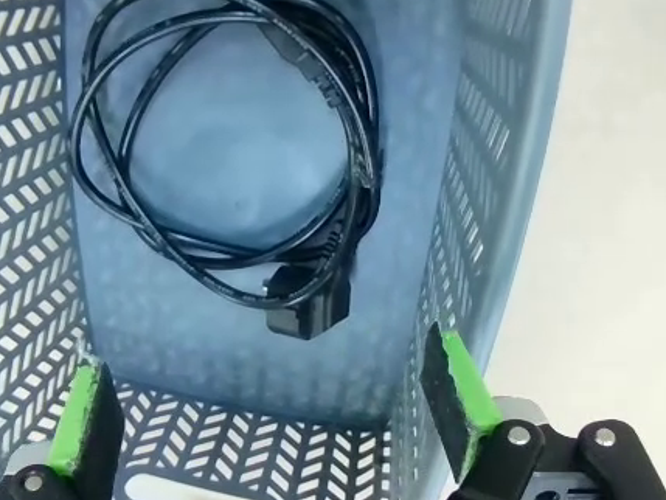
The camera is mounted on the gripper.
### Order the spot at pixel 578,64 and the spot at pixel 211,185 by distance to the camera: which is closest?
The spot at pixel 578,64.

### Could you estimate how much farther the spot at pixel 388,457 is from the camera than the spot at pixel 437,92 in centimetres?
Roughly 7.3 cm.

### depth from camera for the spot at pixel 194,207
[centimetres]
Roughly 29.3 cm.

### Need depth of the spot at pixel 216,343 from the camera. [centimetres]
Roughly 33.1 cm.

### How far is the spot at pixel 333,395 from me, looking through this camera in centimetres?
Roughly 33.4 cm.

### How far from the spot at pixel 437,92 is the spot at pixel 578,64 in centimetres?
Roughly 6.9 cm.

